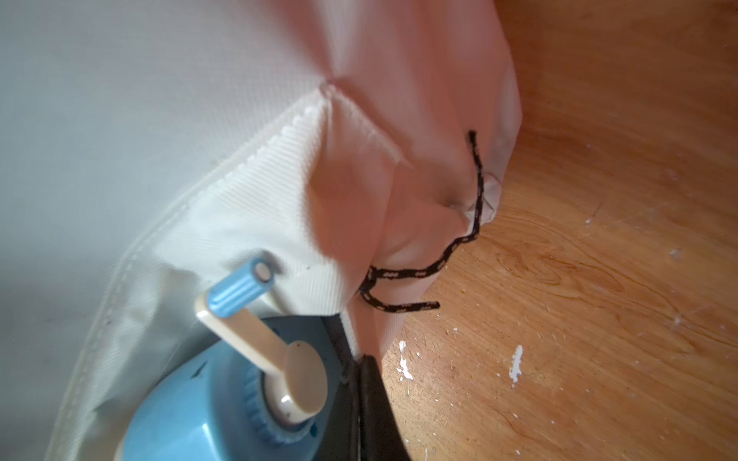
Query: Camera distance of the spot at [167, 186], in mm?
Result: 63 mm
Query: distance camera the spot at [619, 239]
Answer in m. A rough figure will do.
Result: 0.19 m
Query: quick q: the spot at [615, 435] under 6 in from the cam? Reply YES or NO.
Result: NO
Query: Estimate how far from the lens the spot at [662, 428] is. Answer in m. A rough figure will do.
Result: 0.18 m
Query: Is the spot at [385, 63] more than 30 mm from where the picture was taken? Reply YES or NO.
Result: YES
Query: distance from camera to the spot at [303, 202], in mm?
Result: 63 mm
